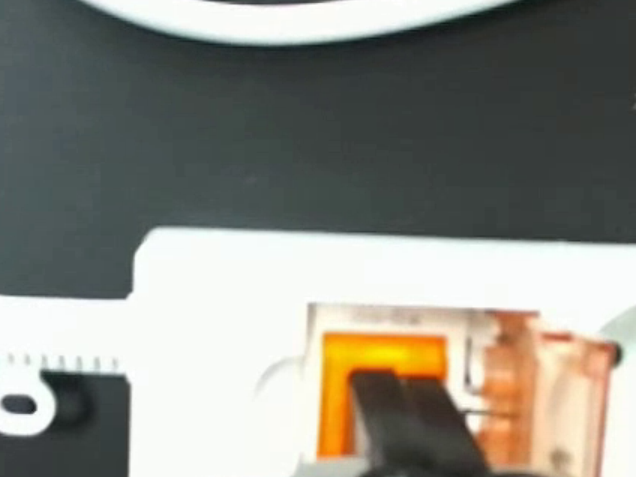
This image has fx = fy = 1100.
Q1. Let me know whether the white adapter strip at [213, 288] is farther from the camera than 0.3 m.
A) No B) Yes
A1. A

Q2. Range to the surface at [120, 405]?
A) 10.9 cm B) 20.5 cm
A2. B

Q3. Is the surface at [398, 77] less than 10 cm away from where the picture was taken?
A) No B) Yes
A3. A

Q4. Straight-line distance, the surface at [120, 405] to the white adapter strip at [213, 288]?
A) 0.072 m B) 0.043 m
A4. B

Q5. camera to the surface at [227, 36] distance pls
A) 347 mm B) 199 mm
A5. B

